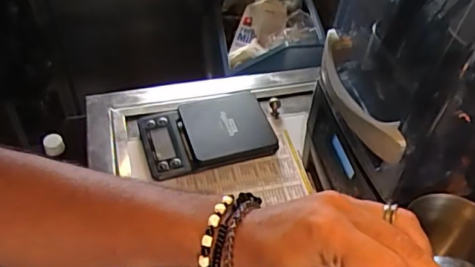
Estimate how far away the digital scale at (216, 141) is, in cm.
77.1
